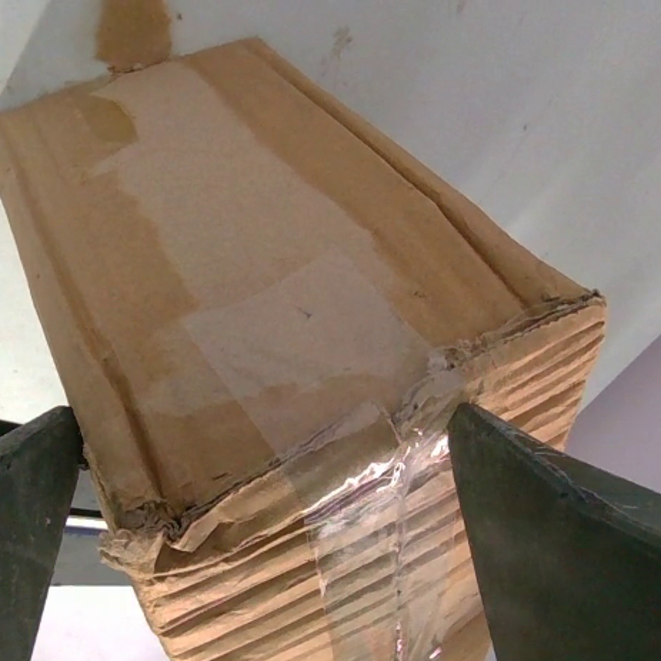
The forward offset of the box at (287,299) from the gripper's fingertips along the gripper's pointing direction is 0.028 metres.
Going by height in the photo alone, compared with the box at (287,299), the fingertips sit lower.
